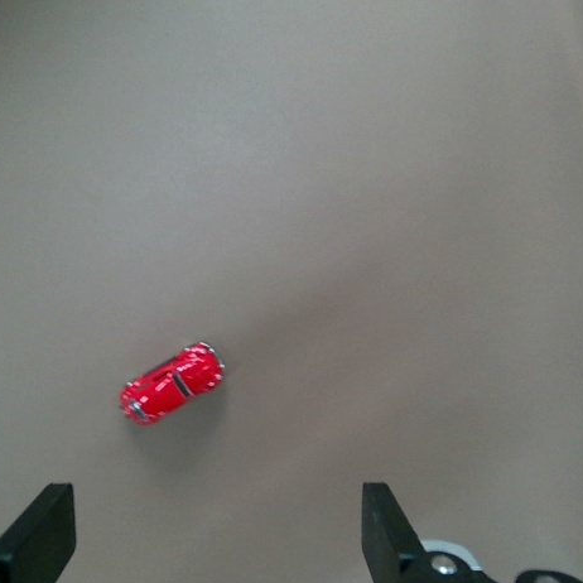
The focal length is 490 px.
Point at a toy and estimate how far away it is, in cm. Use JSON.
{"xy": [172, 385], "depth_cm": 45.6}
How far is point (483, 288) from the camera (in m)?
0.508
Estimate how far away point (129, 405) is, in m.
0.467
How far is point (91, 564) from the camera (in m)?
0.545
